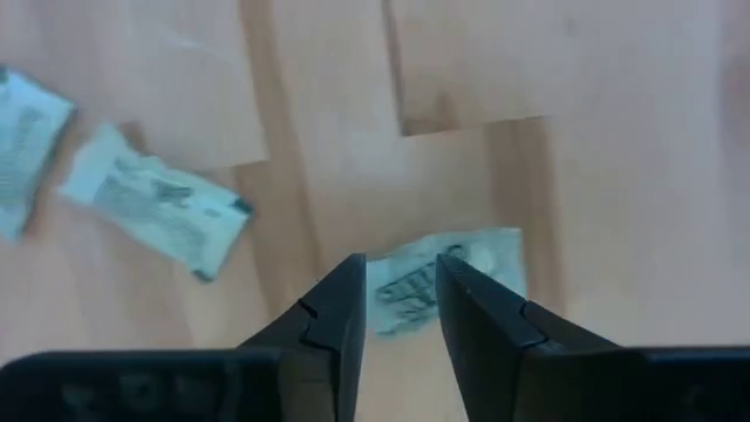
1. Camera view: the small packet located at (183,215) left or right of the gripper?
Should be left.
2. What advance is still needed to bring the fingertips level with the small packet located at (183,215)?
2.3 centimeters more.
